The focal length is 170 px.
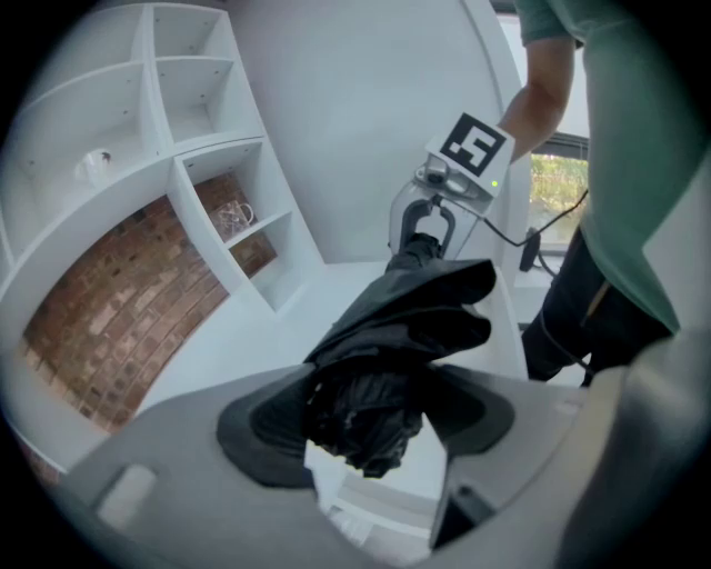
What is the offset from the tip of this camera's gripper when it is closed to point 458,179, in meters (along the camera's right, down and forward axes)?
(0.094, -0.164, 0.039)

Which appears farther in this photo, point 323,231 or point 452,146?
point 323,231

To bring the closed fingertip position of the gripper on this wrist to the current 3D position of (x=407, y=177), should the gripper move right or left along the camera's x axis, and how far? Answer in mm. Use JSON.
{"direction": "right", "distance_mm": 175}

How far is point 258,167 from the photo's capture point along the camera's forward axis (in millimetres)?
443

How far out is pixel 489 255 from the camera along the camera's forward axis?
68.9 centimetres

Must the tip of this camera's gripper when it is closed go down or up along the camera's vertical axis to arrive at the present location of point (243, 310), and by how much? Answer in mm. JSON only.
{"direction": "down", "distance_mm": 46}

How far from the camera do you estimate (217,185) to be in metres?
0.493

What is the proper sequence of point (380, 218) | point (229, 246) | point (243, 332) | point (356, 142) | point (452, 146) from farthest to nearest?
1. point (380, 218)
2. point (356, 142)
3. point (243, 332)
4. point (229, 246)
5. point (452, 146)

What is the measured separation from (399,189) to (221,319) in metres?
0.857

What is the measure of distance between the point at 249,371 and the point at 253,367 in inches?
0.62

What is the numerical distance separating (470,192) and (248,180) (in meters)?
0.692

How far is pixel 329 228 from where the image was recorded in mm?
918

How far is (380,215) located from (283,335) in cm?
65.5

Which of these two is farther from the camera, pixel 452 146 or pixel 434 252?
pixel 434 252

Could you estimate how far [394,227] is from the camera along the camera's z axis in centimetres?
22.0

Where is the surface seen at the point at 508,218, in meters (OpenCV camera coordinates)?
(0.613, -0.272, 0.554)

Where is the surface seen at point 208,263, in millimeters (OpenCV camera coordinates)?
(-502, -62, 435)

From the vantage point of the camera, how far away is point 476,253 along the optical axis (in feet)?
2.344

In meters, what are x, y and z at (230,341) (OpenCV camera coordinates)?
(-0.420, 0.188, 0.440)

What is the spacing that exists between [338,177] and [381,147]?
0.243m

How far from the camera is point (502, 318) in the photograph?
333 mm

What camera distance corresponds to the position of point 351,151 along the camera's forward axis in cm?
61.2

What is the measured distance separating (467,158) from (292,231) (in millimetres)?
584

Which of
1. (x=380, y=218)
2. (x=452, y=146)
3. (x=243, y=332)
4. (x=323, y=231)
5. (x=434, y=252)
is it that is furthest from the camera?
(x=323, y=231)

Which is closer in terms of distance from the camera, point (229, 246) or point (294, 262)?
point (229, 246)

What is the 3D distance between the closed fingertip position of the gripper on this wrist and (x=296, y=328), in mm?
374

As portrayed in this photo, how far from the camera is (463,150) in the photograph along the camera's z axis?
4.92 inches
